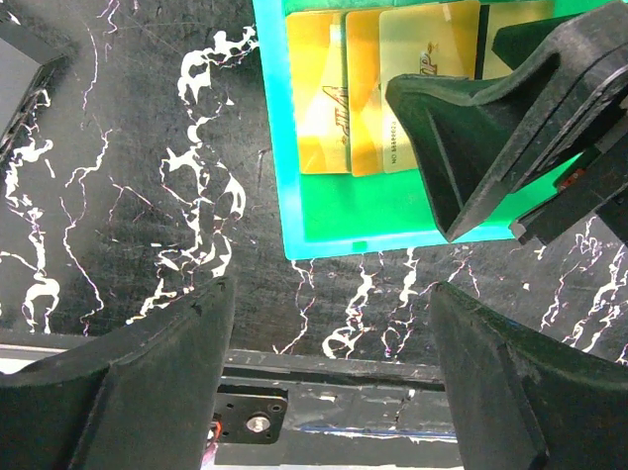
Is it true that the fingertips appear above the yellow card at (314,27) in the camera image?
no

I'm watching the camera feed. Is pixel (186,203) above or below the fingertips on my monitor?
above

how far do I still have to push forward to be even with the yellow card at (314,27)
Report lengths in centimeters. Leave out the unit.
13.1

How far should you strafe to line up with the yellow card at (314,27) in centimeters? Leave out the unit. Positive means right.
-0.9

